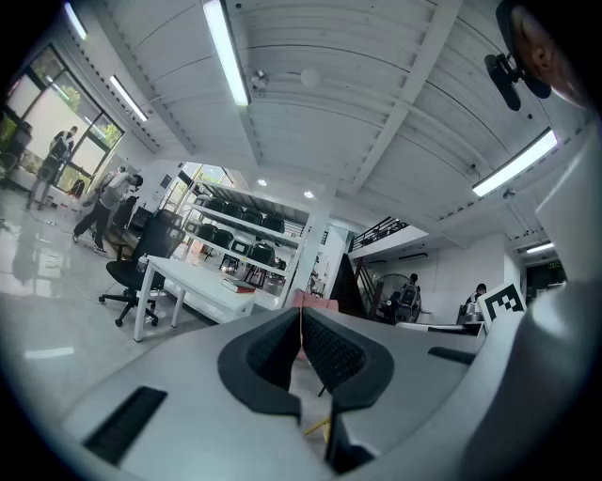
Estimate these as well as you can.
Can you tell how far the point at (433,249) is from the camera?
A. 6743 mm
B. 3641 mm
B

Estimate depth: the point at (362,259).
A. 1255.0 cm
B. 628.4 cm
B

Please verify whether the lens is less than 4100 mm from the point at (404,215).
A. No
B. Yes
B

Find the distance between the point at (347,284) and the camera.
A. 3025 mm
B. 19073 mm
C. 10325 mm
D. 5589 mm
D

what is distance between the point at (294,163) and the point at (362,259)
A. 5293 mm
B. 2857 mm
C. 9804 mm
A

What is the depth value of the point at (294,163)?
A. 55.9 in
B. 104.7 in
B

